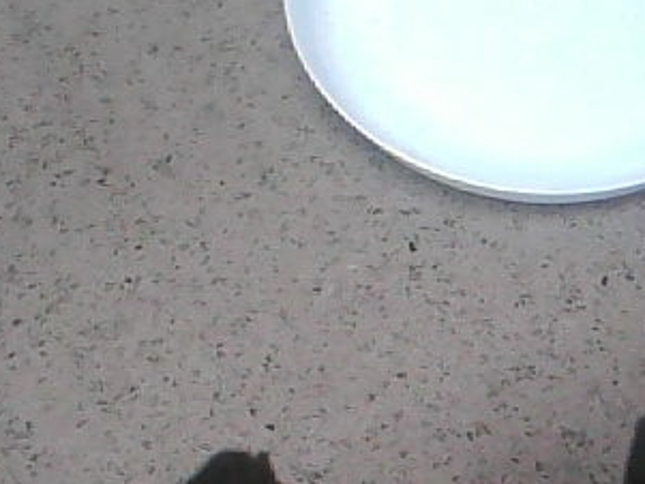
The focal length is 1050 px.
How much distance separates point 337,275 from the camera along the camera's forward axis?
0.333 meters

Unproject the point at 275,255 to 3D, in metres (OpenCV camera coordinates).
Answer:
(-0.015, 0.005, 0.340)

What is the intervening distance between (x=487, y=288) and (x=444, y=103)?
0.225ft

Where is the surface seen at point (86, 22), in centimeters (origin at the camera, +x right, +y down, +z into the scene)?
(-8.4, -7.9, 40.1)

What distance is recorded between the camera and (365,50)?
0.366 meters

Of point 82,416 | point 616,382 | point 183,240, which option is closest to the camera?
point 616,382

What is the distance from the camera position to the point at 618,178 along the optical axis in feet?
1.068

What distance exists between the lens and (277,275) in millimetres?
336

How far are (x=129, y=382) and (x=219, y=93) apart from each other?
10.9cm

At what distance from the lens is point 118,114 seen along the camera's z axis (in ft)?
1.237

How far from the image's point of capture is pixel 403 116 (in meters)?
0.349

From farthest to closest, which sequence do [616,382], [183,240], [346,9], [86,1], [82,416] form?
[86,1]
[346,9]
[183,240]
[82,416]
[616,382]

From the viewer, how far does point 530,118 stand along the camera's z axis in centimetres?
34.5

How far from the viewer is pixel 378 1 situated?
1.243ft

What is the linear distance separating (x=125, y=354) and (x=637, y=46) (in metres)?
0.198

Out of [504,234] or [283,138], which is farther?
[283,138]

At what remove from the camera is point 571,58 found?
35.5cm

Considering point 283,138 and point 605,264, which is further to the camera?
point 283,138

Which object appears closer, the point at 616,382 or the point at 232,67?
the point at 616,382

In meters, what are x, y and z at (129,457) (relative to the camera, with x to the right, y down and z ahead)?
(-0.056, 0.063, 0.314)

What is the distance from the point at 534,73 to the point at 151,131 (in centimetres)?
13.2

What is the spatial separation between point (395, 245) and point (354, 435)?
6.4 centimetres

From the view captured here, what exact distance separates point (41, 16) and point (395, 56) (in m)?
0.134
